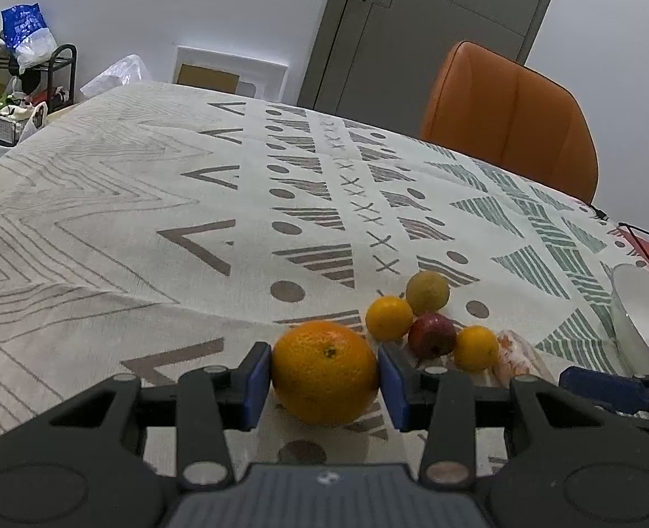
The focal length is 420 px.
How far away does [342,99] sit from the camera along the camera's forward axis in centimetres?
161.4

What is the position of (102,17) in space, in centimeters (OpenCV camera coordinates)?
(-91.2, -99.7, 129.0)

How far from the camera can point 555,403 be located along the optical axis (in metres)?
0.082

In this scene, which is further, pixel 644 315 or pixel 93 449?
pixel 644 315

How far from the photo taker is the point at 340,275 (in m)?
0.240

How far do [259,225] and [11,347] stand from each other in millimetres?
158

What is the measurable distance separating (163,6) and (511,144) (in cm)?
137.9

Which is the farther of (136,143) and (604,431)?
(136,143)

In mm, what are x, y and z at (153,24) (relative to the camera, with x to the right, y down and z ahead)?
(-684, -946, 1347)

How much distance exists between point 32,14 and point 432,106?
1.658m

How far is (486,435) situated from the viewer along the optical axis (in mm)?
176

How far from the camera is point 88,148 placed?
27.4 centimetres

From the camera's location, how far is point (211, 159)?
0.308m

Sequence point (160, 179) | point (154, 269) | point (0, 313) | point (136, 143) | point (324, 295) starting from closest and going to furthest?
1. point (0, 313)
2. point (154, 269)
3. point (324, 295)
4. point (160, 179)
5. point (136, 143)

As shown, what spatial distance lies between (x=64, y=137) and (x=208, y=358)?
238 millimetres

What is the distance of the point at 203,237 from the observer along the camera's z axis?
0.227 m

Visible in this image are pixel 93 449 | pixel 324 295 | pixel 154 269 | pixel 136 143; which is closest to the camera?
pixel 93 449

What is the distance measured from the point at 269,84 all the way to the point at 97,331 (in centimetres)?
157.0

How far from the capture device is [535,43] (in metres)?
1.444

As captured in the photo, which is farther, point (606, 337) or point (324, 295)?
point (606, 337)

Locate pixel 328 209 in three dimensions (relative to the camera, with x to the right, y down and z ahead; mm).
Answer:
(3, -39, 292)

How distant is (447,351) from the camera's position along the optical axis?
20.5 centimetres

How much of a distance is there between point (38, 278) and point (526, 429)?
8.14 inches
